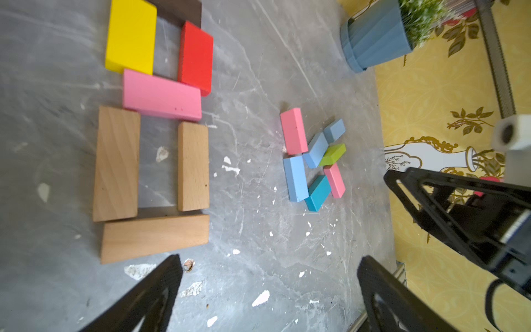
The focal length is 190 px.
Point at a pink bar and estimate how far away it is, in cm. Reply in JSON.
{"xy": [159, 97], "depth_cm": 15.7}
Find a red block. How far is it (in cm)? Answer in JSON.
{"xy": [194, 74], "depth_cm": 18.1}
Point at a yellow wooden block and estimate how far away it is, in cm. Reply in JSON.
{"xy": [133, 14], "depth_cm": 15.0}
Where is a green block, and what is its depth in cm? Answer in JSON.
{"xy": [334, 152], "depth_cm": 31.9}
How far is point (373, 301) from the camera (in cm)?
8.4
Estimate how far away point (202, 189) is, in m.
0.173
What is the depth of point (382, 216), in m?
0.526
